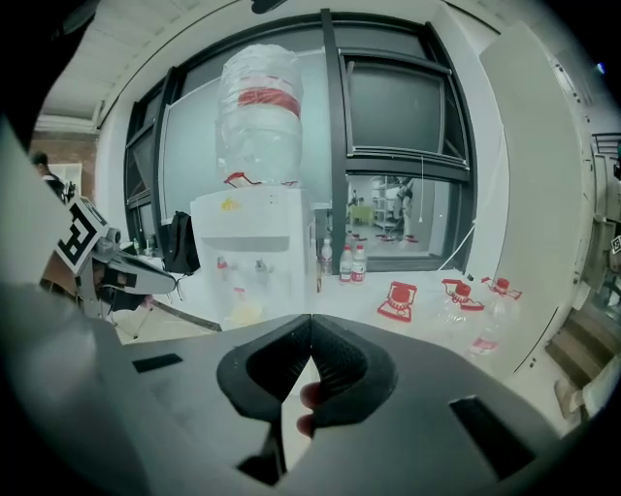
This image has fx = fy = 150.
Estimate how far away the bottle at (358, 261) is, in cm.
77.8
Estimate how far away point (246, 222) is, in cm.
29.7
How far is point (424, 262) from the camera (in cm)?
88.6
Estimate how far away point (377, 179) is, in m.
0.872
